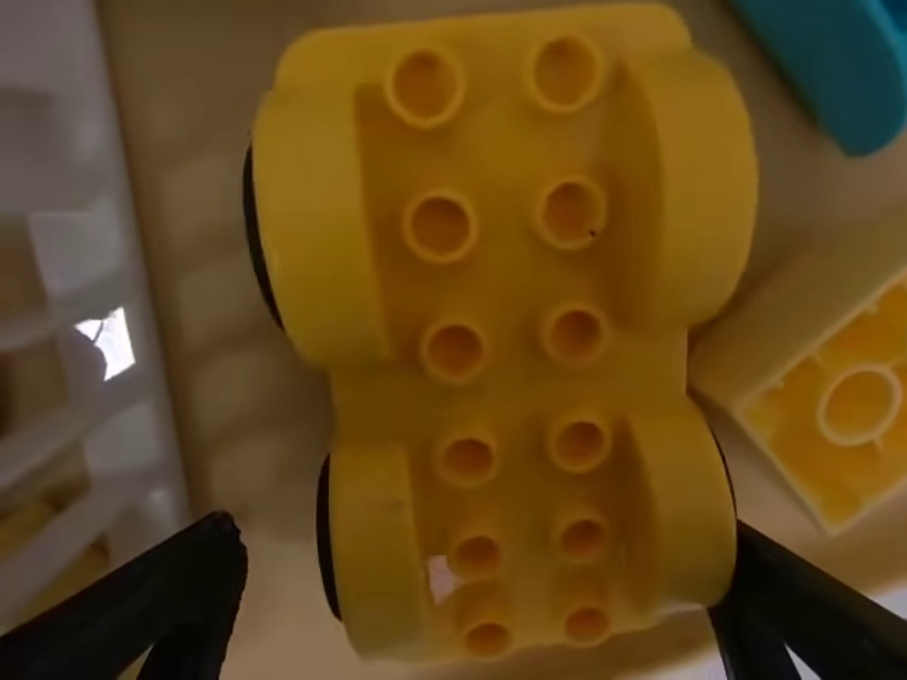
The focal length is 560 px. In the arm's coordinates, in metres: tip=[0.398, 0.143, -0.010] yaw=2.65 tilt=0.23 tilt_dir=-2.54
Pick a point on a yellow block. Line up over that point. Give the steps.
Yellow block: at (794, 359)
Spot straight below the gripper: (468, 546)
Error right in the image: about 0.048 m
Error up in the image: about 0.034 m
Image right, in the arm's axes = (cos(yaw), sin(yaw)) = (cos(2.65), sin(2.65)) = (-0.882, 0.472)
Image up, in the arm's axes = (-sin(yaw), cos(yaw)) = (-0.472, -0.882)
Move = error right * image right + error up * image up = 0.048 * (-0.882, 0.472) + 0.034 * (-0.472, -0.882) = (-0.058, -0.007) m
Target = tip + move = (0.398, 0.143) + (-0.058, -0.007) = (0.340, 0.136) m
Distance to move = sqrt((-0.058)^2 + (-0.007)^2) = 0.058 m
Lined up to begin with (within 0.02 m)? 0.058 >= 0.02, so no
